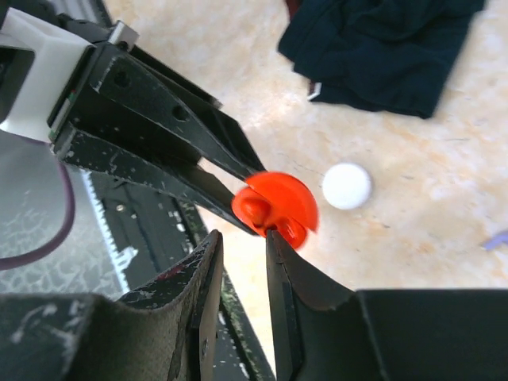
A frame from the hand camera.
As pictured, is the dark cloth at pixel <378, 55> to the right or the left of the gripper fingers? Right
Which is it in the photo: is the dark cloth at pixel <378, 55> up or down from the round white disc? Up
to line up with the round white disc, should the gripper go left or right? Right
